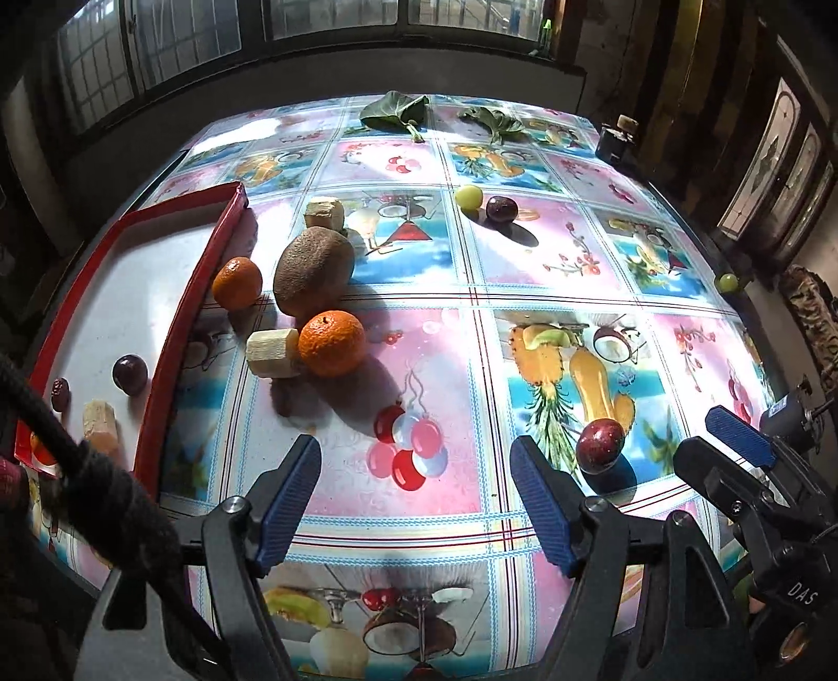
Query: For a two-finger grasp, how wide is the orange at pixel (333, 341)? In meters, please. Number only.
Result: 0.035
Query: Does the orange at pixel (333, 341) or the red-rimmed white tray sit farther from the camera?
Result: red-rimmed white tray
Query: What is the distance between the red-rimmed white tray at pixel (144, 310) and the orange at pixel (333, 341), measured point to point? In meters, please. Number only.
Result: 0.190
